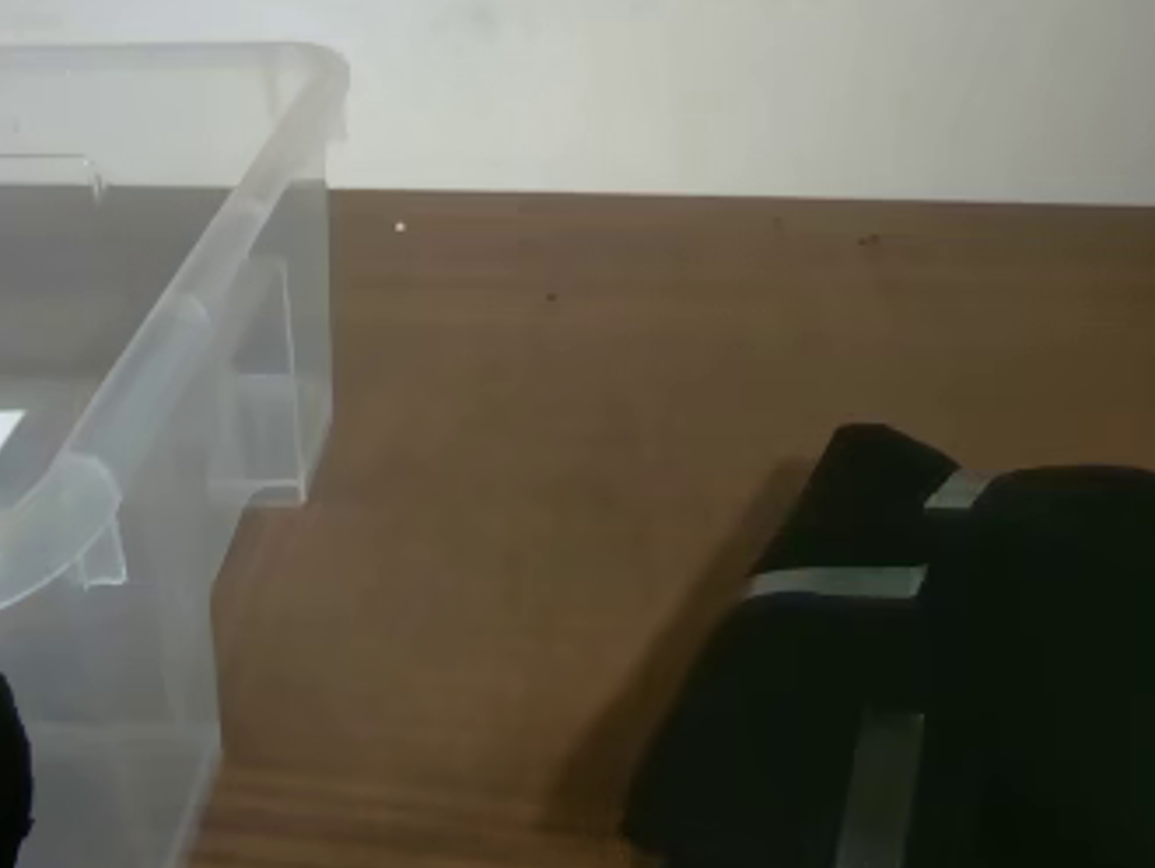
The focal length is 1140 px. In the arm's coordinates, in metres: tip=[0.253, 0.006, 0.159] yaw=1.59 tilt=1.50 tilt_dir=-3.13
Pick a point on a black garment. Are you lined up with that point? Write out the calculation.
Black garment: at (992, 666)
Going straight down, the gripper lands: below the picture
Offset right in the picture ≈ 0.097 m
Offset up in the picture ≈ 0.123 m
Picture right, in the arm's axes = (cos(yaw), sin(yaw)) = (cos(1.59), sin(1.59)) = (-0.019, 1.000)
Picture up, in the arm's axes = (-sin(yaw), cos(yaw)) = (-1.000, -0.019)
Move = offset right · picture right + offset up · picture up = 0.097 · (-0.019, 1.000) + 0.123 · (-1.000, -0.019) = (-0.125, 0.095) m
Target = tip + move = (0.253, 0.006) + (-0.125, 0.095) = (0.128, 0.101) m
Distance to move = √((-0.125)² + 0.095²) = 0.157 m
Lined up (within 0.02 m)? 0.157 ≥ 0.02, so no
